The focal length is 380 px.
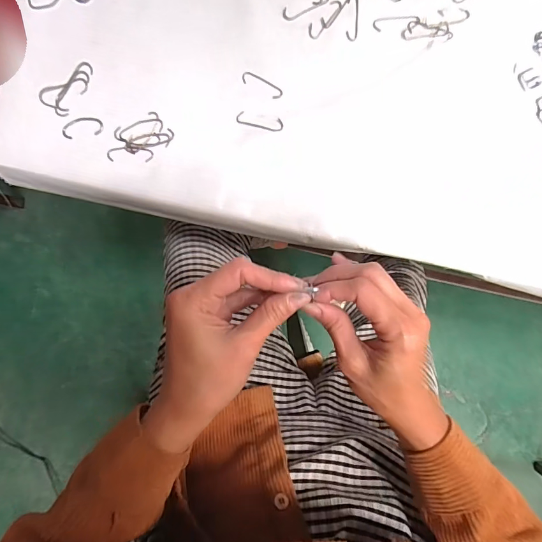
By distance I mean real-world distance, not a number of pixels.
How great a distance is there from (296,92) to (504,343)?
44.50 inches

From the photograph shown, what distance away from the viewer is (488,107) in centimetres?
34.2

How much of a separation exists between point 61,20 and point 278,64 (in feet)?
0.64

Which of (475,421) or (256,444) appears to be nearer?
(256,444)

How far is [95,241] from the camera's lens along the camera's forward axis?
117.3 cm

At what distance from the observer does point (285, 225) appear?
345 mm

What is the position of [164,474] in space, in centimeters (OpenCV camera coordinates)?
(-6.8, 13.1, 24.2)

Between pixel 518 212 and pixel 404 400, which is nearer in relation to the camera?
pixel 404 400

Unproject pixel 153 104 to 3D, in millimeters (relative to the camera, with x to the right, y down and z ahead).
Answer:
(-105, -149, 339)

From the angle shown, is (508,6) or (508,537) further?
(508,6)

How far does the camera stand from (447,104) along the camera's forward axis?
0.34 meters

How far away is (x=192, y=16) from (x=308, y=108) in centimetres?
13.4

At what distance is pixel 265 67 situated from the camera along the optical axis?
1.113ft

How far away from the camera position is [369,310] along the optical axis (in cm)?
24.8

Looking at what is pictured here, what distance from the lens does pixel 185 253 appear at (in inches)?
19.54

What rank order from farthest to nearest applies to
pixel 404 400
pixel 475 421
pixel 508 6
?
pixel 475 421, pixel 508 6, pixel 404 400

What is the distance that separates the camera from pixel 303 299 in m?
0.25

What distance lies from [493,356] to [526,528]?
1.01 metres

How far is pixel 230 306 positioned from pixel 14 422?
1.30 metres

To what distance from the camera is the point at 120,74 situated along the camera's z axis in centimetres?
33.9

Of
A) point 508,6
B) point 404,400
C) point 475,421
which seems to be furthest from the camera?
point 475,421

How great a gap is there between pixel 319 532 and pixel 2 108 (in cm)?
44.9

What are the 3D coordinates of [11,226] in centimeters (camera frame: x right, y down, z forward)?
(-82.6, -14.3, 120.5)
